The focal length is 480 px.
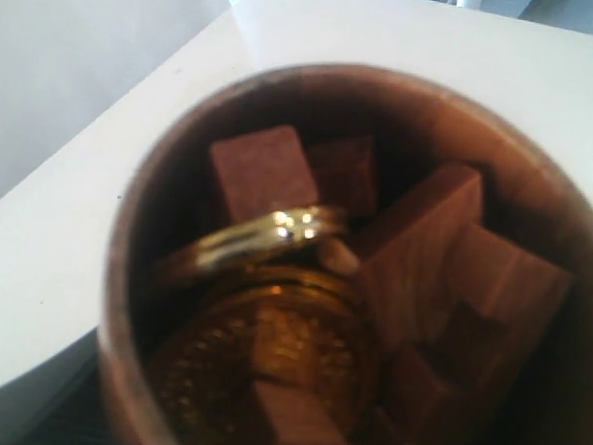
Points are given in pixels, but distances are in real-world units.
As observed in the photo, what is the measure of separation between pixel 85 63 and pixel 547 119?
17.72 inches

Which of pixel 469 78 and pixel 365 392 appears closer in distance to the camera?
pixel 365 392

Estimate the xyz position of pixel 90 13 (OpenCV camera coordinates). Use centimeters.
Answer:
(-21.0, -21.3, 49.2)

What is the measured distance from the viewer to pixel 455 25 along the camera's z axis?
19.03 inches

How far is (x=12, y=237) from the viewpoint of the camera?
43.3cm

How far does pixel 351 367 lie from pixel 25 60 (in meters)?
0.500

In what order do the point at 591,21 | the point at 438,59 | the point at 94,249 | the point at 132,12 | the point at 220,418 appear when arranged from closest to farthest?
the point at 220,418
the point at 94,249
the point at 438,59
the point at 132,12
the point at 591,21

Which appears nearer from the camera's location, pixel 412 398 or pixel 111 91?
pixel 412 398

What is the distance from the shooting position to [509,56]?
44.8 cm

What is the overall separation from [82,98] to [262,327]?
51.7 cm

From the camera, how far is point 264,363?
8.0 centimetres

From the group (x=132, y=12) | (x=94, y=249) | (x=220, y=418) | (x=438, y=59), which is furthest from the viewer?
(x=132, y=12)

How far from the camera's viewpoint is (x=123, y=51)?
1.757ft

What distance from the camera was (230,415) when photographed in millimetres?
71

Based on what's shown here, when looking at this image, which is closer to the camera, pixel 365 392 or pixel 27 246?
pixel 365 392

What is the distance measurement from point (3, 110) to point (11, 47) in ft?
0.194

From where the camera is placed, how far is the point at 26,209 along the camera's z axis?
1.473ft

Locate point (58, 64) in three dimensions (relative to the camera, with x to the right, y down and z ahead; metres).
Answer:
(-0.240, -0.159, 0.490)

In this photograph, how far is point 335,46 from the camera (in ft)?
1.638

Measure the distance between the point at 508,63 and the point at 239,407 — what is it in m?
0.458

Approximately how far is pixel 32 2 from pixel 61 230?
8.46 inches

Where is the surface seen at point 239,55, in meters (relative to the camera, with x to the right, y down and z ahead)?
(-0.062, -0.181, 0.522)

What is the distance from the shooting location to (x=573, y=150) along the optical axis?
37.7 cm
